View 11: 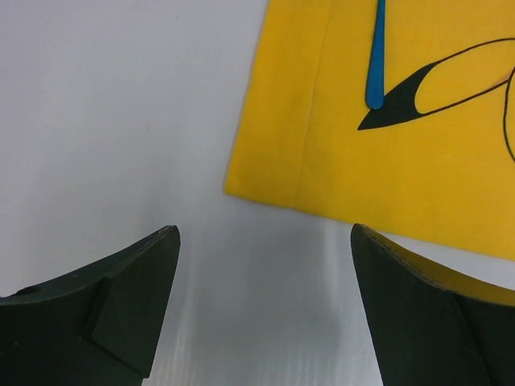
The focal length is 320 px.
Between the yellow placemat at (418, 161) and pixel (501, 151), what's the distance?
50 millimeters
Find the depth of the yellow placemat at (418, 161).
185 millimeters
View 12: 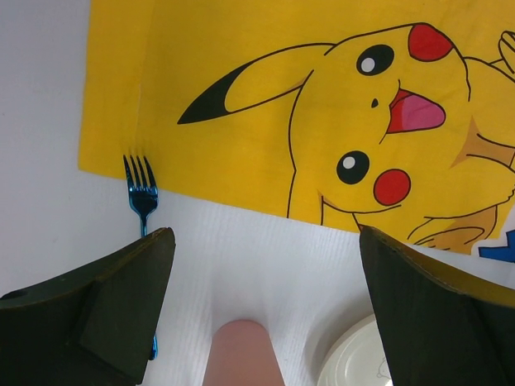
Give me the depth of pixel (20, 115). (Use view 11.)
202 millimeters
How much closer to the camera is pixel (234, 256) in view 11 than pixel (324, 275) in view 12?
139 millimeters
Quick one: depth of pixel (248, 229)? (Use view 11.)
178 millimeters
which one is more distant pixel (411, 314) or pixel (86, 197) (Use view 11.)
pixel (86, 197)
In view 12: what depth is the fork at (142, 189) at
270 millimeters
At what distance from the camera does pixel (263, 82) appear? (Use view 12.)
251 millimeters
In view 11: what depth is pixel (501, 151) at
184 millimeters
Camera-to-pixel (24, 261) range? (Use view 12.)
286 millimeters
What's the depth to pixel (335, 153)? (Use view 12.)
273 millimeters
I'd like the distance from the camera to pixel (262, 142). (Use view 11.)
191 millimeters
